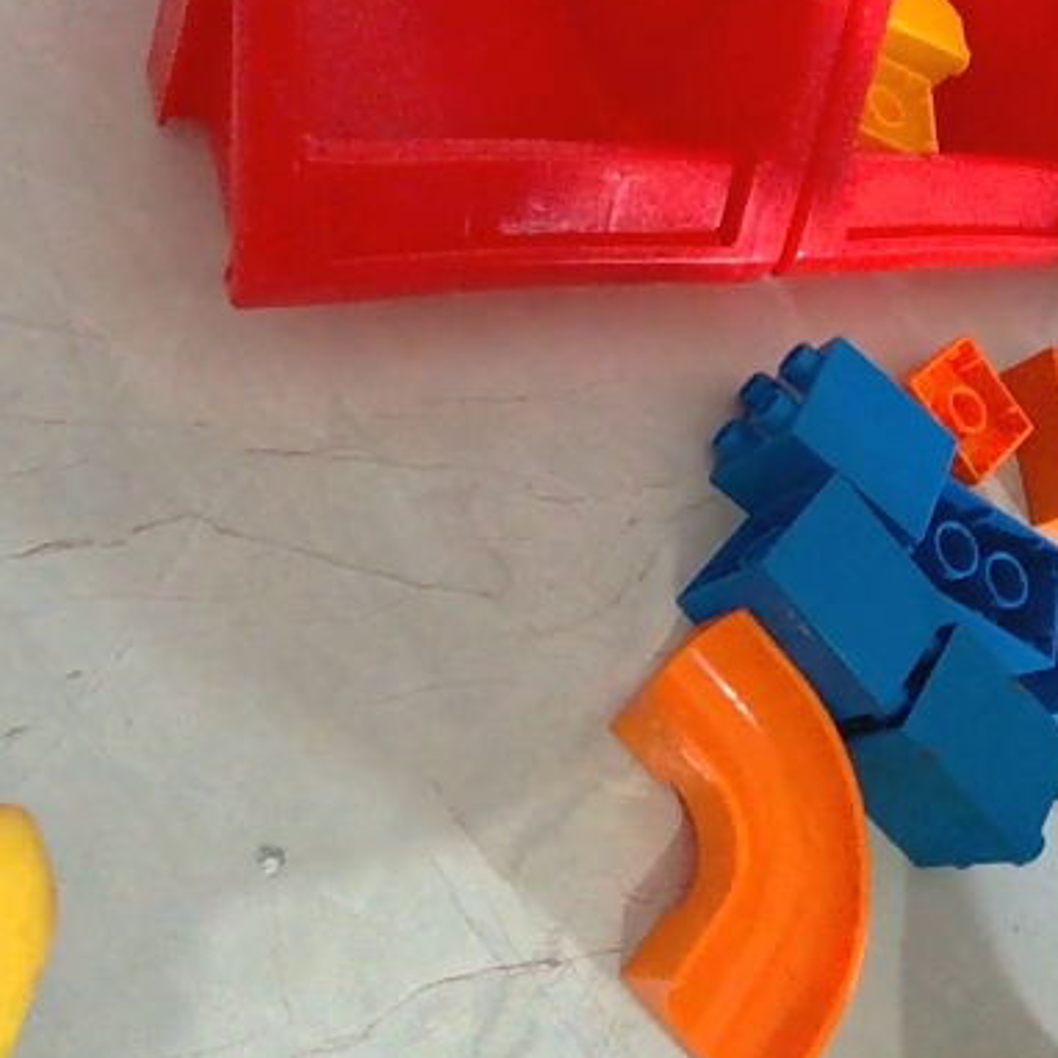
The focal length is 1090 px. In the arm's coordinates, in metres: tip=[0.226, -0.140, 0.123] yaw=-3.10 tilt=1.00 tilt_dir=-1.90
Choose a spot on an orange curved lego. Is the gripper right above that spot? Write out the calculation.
Orange curved lego: pixel (749, 962)
Going straight down, the gripper lands at: (273, 920)
Error right in the picture ≈ 0.084 m
Error up in the picture ≈ -0.006 m
Picture right, in the arm's axes = (cos(yaw), sin(yaw)) = (cos(-3.10), sin(-3.10)) = (-0.999, -0.042)
Picture up, in the arm's axes = (-sin(yaw), cos(yaw)) = (0.042, -0.999)
Move = error right × picture right + error up × picture up = 0.084 × (-0.999, -0.042) + (-0.006) × (0.042, -0.999) = (-0.084, 0.002) m
New position = tip + move = (0.226, -0.140) + (-0.084, 0.002) = (0.142, -0.138) m
Distance to move = √((-0.084)² + 0.002²) = 0.084 m
Lined up (within 0.02 m)? 0.084 ≥ 0.02, so no
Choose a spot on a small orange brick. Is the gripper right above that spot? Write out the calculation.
Small orange brick: pixel (959, 386)
Going straight down, the gripper lands at: (273, 920)
Error right in the picture ≈ 0.160 m
Error up in the picture ≈ 0.130 m
Picture right, in the arm's axes = (cos(yaw), sin(yaw)) = (cos(-3.10), sin(-3.10)) = (-0.999, -0.042)
Picture up, in the arm's axes = (-sin(yaw), cos(yaw)) = (0.042, -0.999)
Move = error right × picture right + error up × picture up = 0.160 × (-0.999, -0.042) + 0.130 × (0.042, -0.999) = (-0.154, -0.137) m
New position = tip + move = (0.226, -0.140) + (-0.154, -0.137) = (0.072, -0.277) m
Distance to move = √((-0.154)² + (-0.137)²) = 0.206 m
Lined up (within 0.02 m)? 0.206 ≥ 0.02, so no
